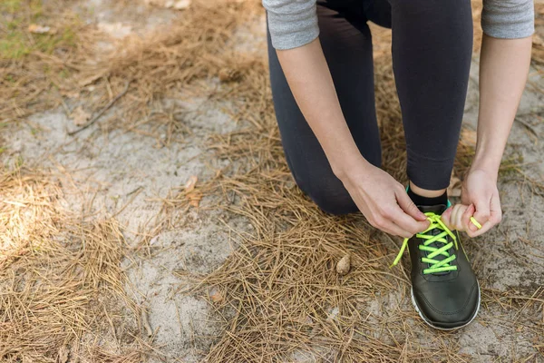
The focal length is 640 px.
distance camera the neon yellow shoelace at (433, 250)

93.4cm

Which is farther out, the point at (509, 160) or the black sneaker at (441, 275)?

The point at (509, 160)

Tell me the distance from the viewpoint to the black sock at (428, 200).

92.5cm

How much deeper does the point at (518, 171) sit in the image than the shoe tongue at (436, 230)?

14.7cm

